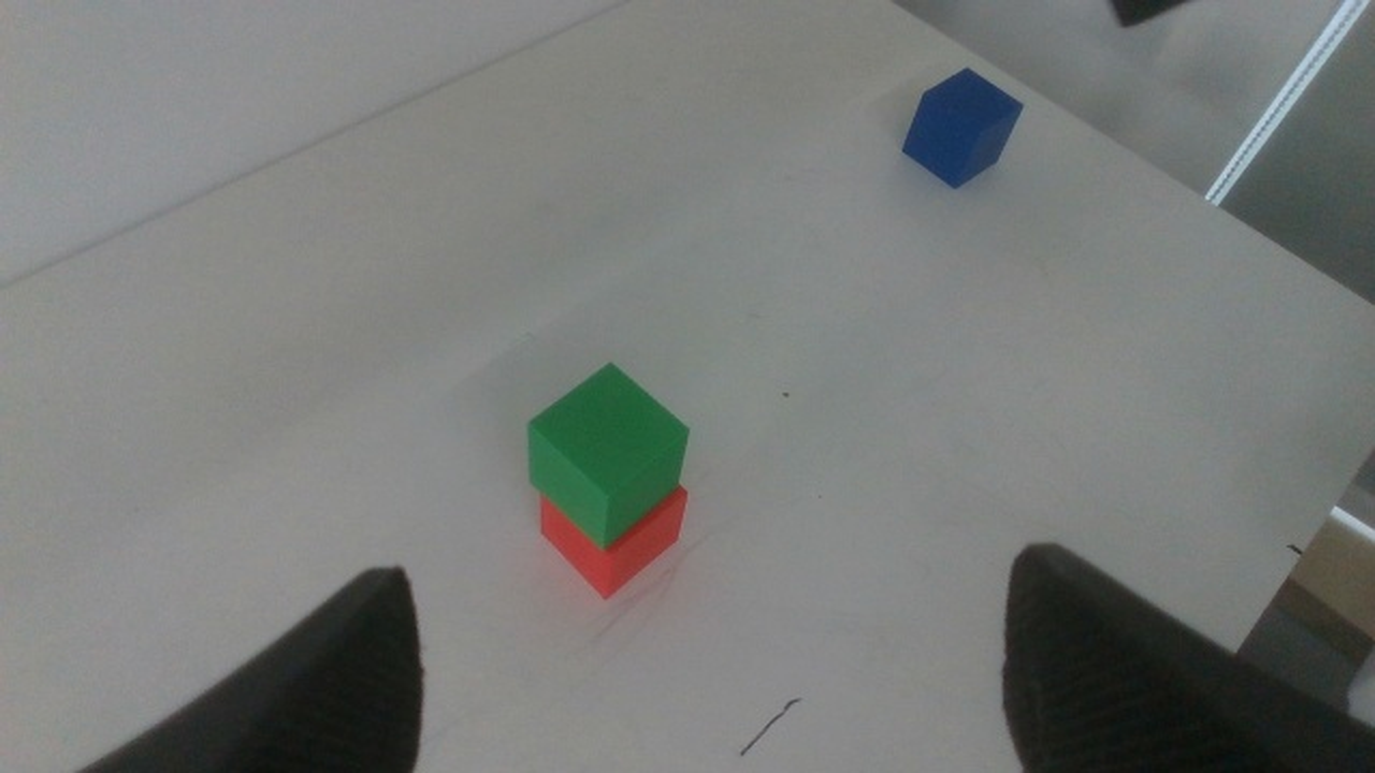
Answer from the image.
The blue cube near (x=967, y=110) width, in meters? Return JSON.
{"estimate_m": 0.069}
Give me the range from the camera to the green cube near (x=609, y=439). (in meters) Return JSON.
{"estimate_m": 0.408}
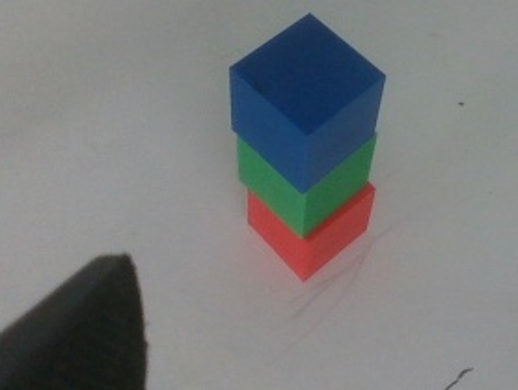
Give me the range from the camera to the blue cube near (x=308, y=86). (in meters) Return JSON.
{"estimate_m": 0.377}
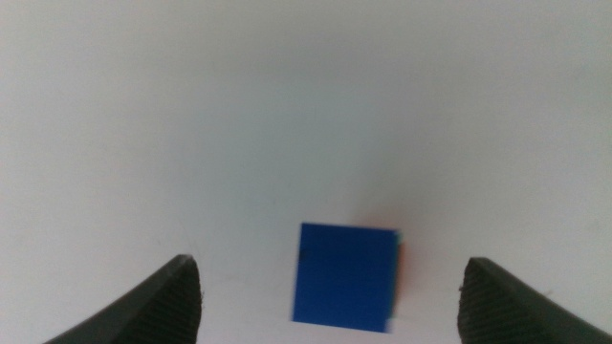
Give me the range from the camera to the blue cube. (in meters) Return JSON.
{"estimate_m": 0.217}
